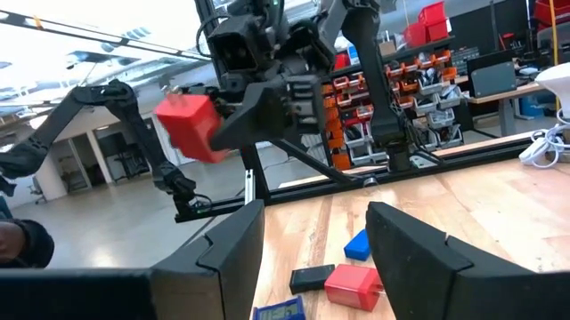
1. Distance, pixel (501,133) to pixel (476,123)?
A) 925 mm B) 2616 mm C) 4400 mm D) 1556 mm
D)
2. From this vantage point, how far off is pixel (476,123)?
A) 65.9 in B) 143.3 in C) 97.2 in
B)
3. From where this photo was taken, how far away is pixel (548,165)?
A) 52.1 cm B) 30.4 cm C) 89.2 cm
A)
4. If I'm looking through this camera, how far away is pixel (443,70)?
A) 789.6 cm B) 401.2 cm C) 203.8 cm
C)
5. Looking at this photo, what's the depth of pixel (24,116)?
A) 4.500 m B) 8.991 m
A)
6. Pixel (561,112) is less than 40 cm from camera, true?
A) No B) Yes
A)
